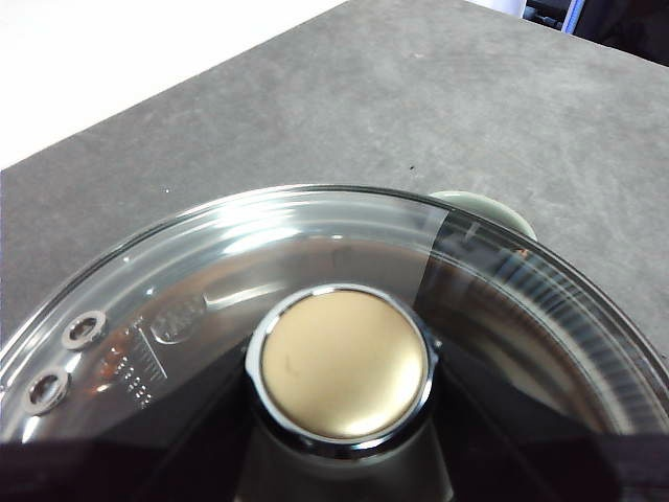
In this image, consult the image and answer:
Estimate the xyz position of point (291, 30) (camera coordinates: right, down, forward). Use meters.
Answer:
(-0.069, -0.296, 0.639)

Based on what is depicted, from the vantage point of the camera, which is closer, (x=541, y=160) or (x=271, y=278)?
(x=271, y=278)

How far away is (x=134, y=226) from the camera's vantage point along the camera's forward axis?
15.75 inches

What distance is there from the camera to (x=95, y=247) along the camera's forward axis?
38.5 cm

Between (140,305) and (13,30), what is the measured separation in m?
0.360

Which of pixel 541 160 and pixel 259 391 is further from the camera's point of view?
pixel 541 160

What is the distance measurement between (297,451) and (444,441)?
0.113 feet

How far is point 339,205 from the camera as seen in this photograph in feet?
0.678

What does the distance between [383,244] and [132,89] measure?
0.432 meters

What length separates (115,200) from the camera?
42.1 centimetres

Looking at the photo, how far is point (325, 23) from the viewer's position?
654mm

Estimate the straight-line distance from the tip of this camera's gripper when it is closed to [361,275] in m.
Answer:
0.062

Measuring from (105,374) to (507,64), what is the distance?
57.6cm

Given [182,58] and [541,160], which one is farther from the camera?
[182,58]

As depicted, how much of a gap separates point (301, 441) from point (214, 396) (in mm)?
19

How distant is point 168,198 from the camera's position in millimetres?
423

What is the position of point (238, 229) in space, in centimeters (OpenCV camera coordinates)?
(-4.3, -0.9, 19.9)

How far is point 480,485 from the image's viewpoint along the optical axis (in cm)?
9.0

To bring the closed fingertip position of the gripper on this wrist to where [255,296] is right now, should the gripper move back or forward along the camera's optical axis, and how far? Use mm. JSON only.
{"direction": "forward", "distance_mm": 52}

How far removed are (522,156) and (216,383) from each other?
0.440 meters

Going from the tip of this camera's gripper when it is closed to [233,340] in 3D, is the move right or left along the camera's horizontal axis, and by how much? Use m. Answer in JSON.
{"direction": "left", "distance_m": 0.039}

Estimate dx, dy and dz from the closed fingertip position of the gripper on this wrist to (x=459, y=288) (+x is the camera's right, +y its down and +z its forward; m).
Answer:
(0.046, -0.013, 0.051)

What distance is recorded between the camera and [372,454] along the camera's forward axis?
0.310 ft

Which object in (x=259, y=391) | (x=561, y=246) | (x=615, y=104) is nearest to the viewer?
(x=259, y=391)

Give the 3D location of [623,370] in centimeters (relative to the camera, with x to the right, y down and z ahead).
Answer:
(9.0, 3.8, 15.3)

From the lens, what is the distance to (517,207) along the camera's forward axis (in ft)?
1.385

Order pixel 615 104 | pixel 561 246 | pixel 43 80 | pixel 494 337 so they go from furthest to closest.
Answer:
1. pixel 615 104
2. pixel 43 80
3. pixel 561 246
4. pixel 494 337
